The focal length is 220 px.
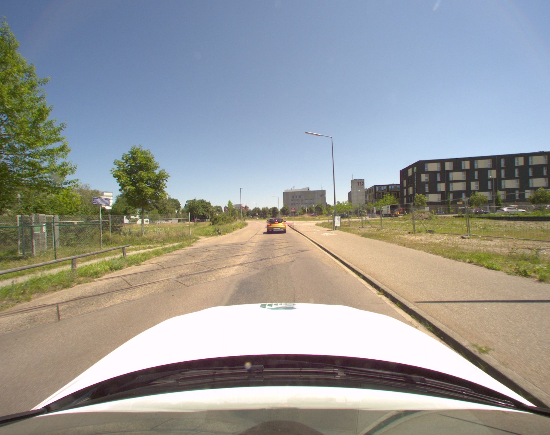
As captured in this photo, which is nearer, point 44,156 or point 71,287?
point 71,287

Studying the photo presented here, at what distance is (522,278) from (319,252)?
573cm

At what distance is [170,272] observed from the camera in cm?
669

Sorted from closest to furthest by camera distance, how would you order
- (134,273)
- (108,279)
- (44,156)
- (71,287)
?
(71,287) < (108,279) < (134,273) < (44,156)

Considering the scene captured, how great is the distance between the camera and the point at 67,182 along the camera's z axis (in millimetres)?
9970

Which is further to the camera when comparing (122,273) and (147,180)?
(147,180)

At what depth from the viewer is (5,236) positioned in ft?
41.5

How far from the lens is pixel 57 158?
388 inches

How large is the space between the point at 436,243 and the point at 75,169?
16.3 meters

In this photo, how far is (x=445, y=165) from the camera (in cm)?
6476

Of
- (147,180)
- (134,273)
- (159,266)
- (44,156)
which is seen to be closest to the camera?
(134,273)

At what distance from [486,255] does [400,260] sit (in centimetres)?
220

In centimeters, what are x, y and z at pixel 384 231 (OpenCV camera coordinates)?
(749, 98, 1530)

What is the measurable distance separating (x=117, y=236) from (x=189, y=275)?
40.5 ft

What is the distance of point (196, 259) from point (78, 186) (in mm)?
6792

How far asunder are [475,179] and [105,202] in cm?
8419

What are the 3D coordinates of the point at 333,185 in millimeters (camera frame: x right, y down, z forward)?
(5265, -2821, 20155)

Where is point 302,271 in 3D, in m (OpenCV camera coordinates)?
(0.75, 1.46, 6.10)

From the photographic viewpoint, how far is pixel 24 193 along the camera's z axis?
31.1ft

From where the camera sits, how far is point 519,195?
61813mm

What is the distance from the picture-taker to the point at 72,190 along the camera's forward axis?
9.94 meters

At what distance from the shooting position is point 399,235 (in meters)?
13.7

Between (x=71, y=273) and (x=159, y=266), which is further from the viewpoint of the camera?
(x=159, y=266)
